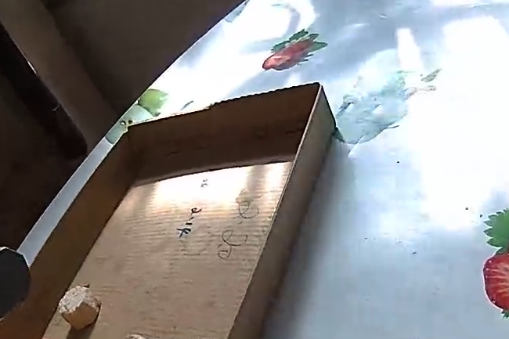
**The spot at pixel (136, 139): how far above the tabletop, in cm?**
2.5

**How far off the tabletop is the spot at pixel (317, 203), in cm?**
0.0

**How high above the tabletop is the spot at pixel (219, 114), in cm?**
2.8

